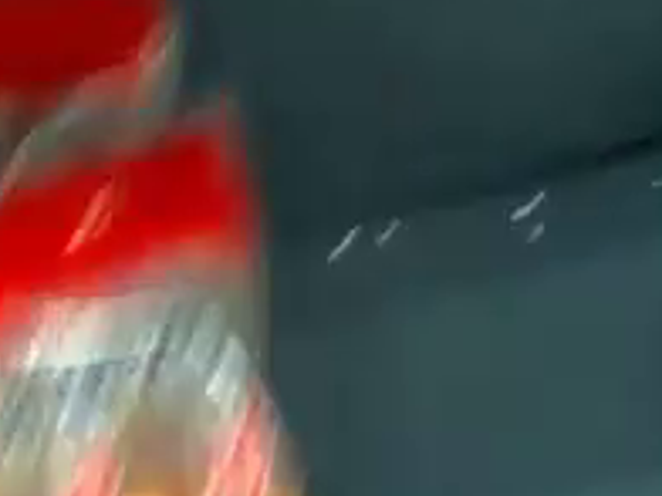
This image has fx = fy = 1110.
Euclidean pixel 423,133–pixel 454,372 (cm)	11.5
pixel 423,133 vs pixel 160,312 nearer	pixel 160,312
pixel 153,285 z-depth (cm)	38.7
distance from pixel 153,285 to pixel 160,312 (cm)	1.0
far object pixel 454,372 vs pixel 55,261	pixel 454,372
